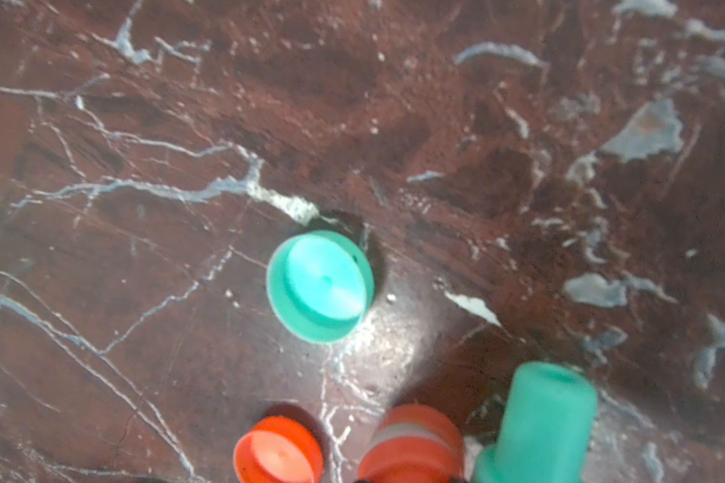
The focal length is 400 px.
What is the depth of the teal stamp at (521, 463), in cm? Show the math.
Physical size ≈ 2.2 cm
Endpoints: (475, 462), (583, 466)
Apparent size = √((583 − 475)² + (466 − 462)²) = 108 px
Depth = focal length × physical size ÷ apparent size = 400 × 2.2 ÷ 108 = 8.1 cm
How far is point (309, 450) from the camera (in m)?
0.119
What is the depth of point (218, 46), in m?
0.097
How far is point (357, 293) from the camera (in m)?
0.102
